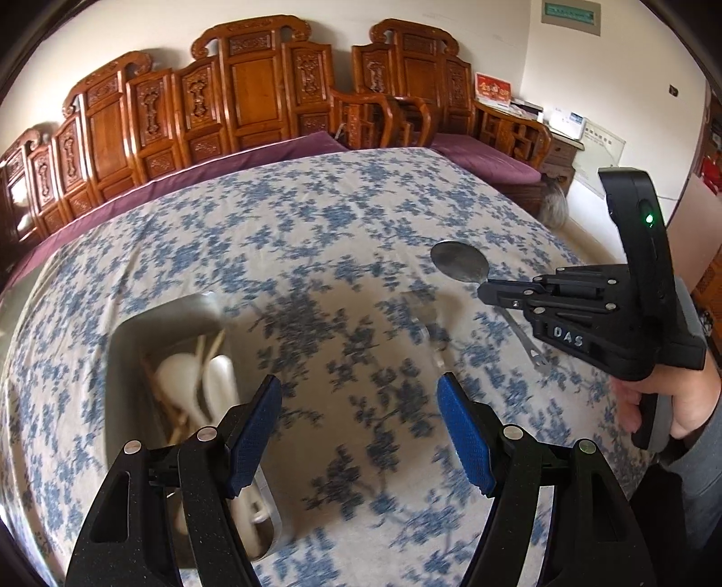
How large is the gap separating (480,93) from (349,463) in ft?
5.946

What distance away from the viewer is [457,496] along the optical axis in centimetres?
16.2

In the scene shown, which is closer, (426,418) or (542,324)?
(542,324)

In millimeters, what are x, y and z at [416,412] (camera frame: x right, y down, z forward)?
(45, 84, 209)

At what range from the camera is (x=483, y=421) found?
0.268 feet

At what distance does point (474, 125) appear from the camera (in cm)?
121.6

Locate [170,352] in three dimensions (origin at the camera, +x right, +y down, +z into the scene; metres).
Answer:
(-0.188, 0.045, 0.226)

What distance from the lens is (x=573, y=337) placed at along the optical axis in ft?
0.381

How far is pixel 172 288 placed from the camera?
0.288 meters

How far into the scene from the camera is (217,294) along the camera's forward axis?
0.284m

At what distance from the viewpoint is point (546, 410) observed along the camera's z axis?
20.4cm

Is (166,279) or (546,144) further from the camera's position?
(546,144)

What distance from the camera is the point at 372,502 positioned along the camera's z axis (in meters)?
0.161

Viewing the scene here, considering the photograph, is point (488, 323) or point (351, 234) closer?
point (488, 323)

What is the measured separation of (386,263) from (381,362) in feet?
0.434

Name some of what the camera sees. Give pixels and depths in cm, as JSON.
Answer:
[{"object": "side cabinet", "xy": [560, 154], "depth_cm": 107.5}, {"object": "metal fork", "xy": [422, 316], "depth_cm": 27.3}, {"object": "metal tray", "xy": [136, 334], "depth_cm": 19.6}, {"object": "table", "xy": [316, 217], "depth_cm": 38.6}]

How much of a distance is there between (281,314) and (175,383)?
0.123 metres

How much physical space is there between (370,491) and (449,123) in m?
1.602
